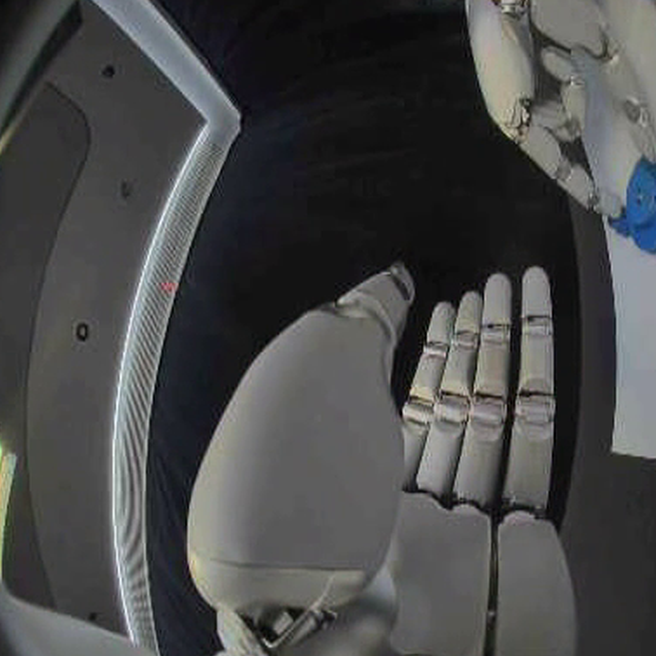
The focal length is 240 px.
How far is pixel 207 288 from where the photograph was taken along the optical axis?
3.036 ft

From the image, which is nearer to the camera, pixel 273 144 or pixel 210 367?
pixel 210 367

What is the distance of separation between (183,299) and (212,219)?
1.150ft

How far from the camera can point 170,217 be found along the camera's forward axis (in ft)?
3.73

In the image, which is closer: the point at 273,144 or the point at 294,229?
the point at 294,229

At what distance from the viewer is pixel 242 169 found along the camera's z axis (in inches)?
44.60

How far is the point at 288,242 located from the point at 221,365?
0.38 meters

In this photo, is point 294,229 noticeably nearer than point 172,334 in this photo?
Yes

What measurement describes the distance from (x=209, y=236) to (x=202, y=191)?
1.247ft

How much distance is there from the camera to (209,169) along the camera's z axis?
50.32 inches

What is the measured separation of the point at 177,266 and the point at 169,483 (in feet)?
2.79

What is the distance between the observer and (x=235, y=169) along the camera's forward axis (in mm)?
1186

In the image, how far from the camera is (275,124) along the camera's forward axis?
1.13 meters

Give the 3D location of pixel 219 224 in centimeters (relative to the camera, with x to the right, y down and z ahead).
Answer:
(-51.9, -39.2, 104.6)

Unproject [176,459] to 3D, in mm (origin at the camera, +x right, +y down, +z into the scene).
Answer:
(-596, 380, 762)

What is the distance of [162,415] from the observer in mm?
888

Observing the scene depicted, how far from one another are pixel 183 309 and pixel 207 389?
1.420ft

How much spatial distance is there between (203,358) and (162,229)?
2.455ft

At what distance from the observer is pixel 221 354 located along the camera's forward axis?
2.469ft

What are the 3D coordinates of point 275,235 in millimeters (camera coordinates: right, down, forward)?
(-180, -248, 776)

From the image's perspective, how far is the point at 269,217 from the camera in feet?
2.71
